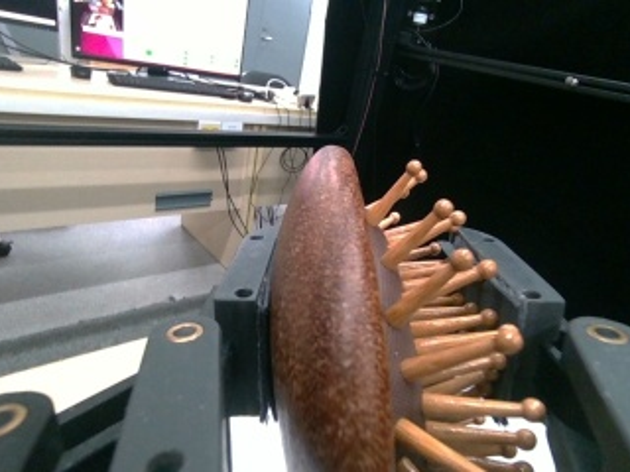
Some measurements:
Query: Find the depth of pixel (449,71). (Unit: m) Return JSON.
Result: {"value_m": 1.37}
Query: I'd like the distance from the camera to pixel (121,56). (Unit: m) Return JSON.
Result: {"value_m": 1.54}
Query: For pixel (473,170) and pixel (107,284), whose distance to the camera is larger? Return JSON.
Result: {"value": "pixel (107,284)"}
